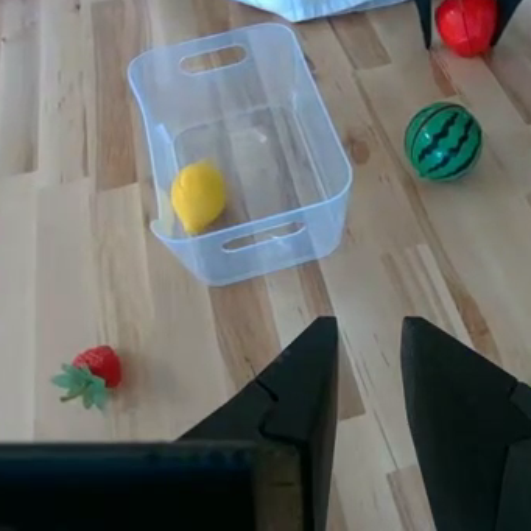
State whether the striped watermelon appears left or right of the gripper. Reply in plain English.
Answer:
Confirmed: right.
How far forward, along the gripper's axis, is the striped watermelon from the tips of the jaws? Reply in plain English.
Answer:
Still 12.1 inches.
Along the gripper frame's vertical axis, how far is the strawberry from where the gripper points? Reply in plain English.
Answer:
That's 5.2 inches down, gripper frame.
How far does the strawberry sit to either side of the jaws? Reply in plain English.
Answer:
Best guess: 6.7 inches to the left.
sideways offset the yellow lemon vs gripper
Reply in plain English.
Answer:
Probably 4.7 inches to the left.
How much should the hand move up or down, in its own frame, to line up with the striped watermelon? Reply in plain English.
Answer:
Should be 0.5 inches up.
